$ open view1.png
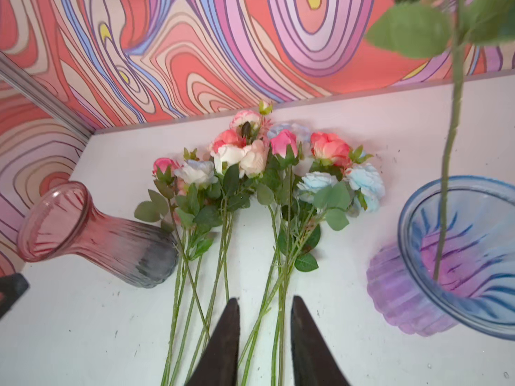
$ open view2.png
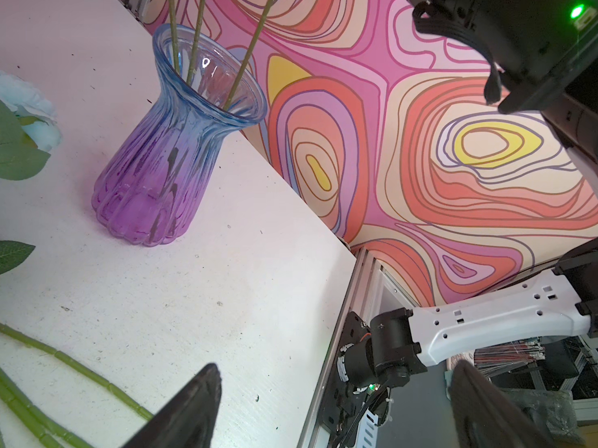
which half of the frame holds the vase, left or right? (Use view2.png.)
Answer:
left
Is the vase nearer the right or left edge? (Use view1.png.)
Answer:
left
